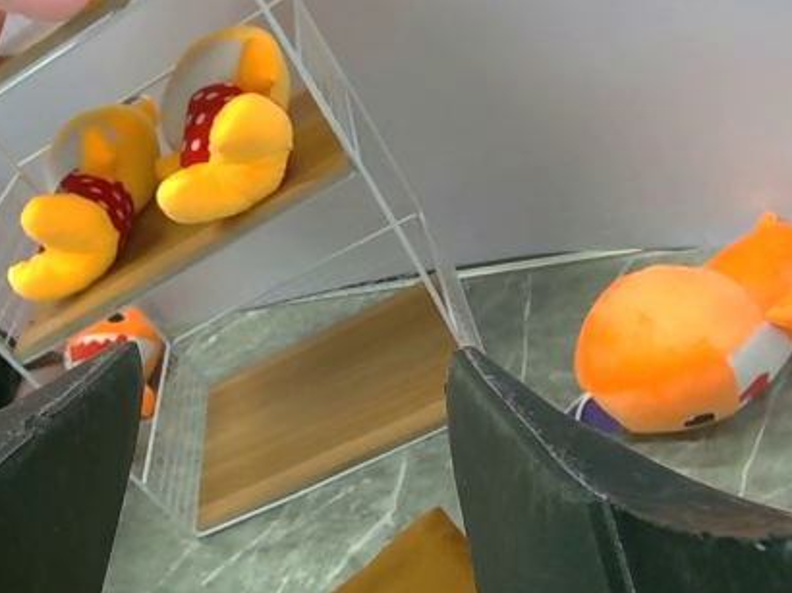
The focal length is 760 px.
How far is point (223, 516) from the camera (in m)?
0.67
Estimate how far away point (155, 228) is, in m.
0.58
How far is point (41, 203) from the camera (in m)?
0.52
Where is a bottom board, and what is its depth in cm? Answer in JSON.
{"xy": [346, 395], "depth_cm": 70.3}
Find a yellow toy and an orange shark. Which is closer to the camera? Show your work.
Yellow toy: pixel (105, 153), depth ≈ 57.5 cm
Orange shark: pixel (680, 342), depth ≈ 45.3 cm
Depths: 45.3 < 57.5
Answer: orange shark
